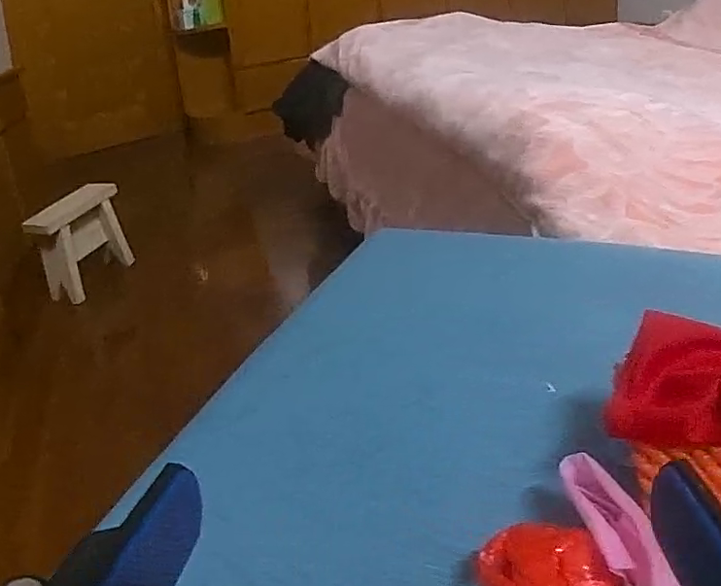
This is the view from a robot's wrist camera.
Input: What's the z-distance of point <273, 17> from the camera? A rough figure will do.
Output: 9 feet
Input: What's the z-distance of point <292, 281> from the camera? A rough figure will do.
Output: 5 feet
Input: What's the z-distance of point <154, 137> from the camera? A rough figure will do.
Output: 11 feet
